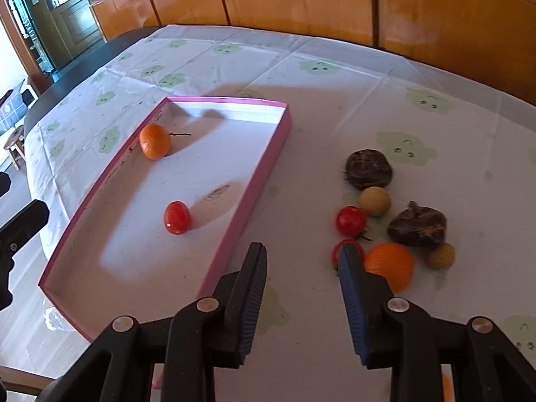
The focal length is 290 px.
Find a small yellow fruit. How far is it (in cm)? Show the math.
Location: (373, 199)
Edges: (364, 189), (385, 212)
Span in the image = sqrt((385 - 364)**2 + (212 - 189)**2) = 31 px
Real span ~ 2.7 cm
Distance = focal length * real span / span in the image = 290 * 2.7 / 31 = 25.3 cm
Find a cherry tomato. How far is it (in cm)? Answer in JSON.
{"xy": [177, 220], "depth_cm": 23.4}
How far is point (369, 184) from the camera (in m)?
0.252
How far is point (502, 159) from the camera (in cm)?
26.5
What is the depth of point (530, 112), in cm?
30.4
